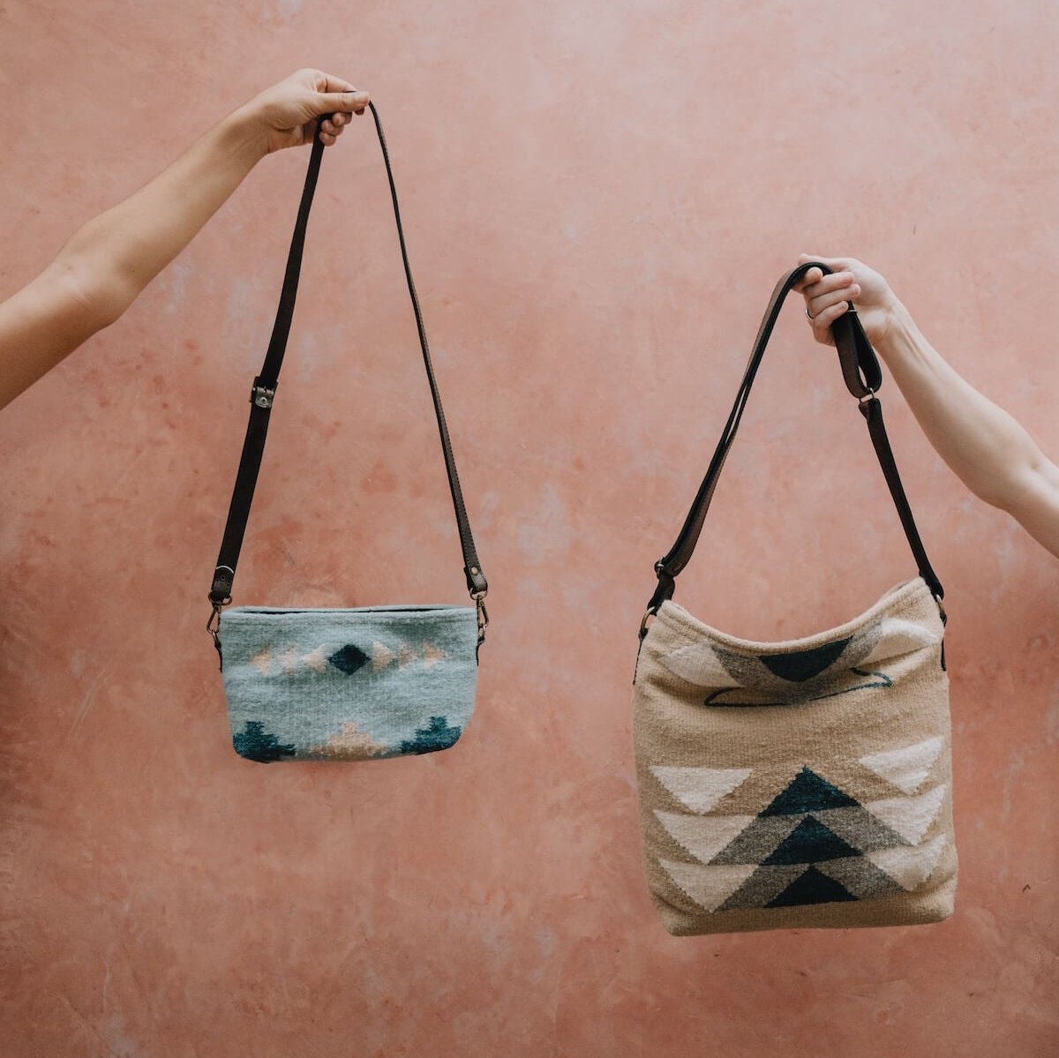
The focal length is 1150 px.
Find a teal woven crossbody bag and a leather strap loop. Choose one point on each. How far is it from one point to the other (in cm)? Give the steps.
Teal woven crossbody bag: at (344, 649), depth ≈ 104.8 cm
Leather strap loop: at (274, 378), depth ≈ 109.4 cm
Gap in the image plane ≈ 26.4 cm
Depth gap = 109.4 − 104.8 = 4.6 cm
Total distance = √(gap in the image plane² + depth gap²) = √(26.4² + 4.6²) = 26.8 cm
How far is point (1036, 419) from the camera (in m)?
1.250
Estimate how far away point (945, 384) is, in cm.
110.8
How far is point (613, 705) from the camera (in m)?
1.243
